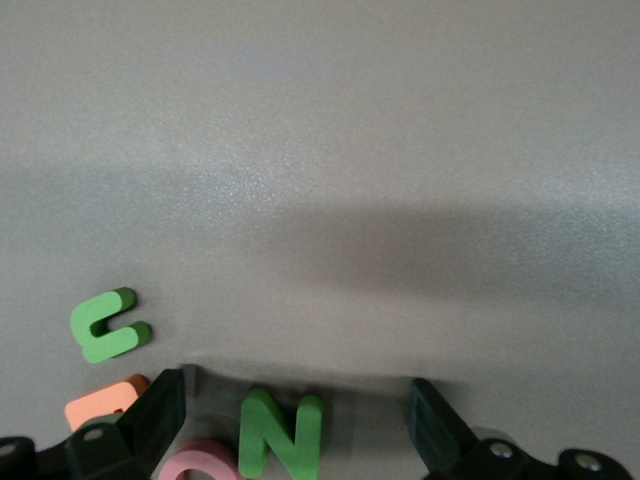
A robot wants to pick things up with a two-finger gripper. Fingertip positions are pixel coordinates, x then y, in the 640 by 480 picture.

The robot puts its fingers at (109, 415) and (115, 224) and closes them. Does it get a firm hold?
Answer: No

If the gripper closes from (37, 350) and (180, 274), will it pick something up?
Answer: Yes

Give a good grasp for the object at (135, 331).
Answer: [[62, 345], [163, 300]]

